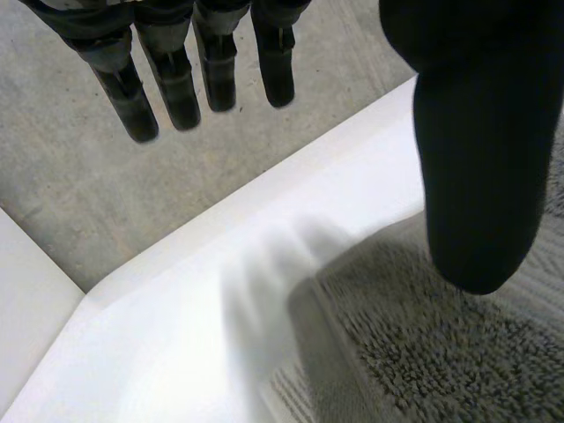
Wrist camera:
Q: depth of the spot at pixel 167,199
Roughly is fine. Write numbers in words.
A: five hundred thirty-two millimetres
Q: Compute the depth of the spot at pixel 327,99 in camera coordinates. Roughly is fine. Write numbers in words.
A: five hundred forty millimetres
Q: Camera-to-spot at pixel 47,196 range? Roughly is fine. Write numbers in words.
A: four hundred ninety-six millimetres
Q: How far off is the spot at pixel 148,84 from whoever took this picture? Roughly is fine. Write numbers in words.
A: four hundred eighty-one millimetres
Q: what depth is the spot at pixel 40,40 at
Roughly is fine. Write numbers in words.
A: four hundred forty-four millimetres
